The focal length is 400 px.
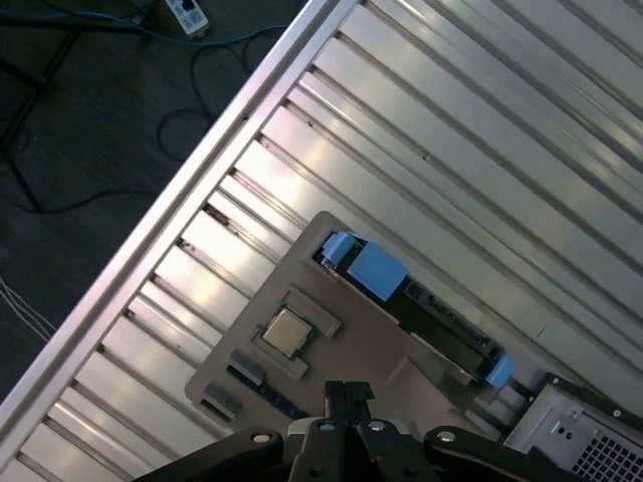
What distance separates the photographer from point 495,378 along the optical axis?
0.202m

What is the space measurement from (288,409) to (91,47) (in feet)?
4.173

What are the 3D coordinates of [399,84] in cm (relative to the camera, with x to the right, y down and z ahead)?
(7.4, -15.0, 36.8)

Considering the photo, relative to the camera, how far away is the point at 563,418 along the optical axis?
1.117ft

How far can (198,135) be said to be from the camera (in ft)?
3.880

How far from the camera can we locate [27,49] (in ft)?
3.698

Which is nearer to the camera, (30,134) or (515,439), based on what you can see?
(515,439)

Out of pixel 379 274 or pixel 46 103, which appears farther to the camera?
pixel 46 103

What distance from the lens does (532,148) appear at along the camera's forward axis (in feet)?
1.214

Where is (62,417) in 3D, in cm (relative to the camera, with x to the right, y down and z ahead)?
(-23.2, 15.4, 35.6)

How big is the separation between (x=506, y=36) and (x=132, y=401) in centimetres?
48.4

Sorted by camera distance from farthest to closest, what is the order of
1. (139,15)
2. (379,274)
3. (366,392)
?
(139,15) → (379,274) → (366,392)

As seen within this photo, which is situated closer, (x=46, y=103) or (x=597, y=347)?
(x=597, y=347)

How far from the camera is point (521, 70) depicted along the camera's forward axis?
1.215 ft

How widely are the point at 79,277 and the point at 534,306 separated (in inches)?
47.90

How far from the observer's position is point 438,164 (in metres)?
0.369

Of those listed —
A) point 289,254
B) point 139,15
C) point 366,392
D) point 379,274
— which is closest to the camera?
point 366,392

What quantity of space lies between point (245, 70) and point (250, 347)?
1.058 m

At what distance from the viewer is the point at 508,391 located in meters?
0.370

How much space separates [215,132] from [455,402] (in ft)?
1.087

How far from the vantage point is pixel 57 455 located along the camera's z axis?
1.163 ft

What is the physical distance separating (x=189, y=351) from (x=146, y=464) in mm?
109

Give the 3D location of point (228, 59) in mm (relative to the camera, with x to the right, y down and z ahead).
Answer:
(-274, -562, 1186)
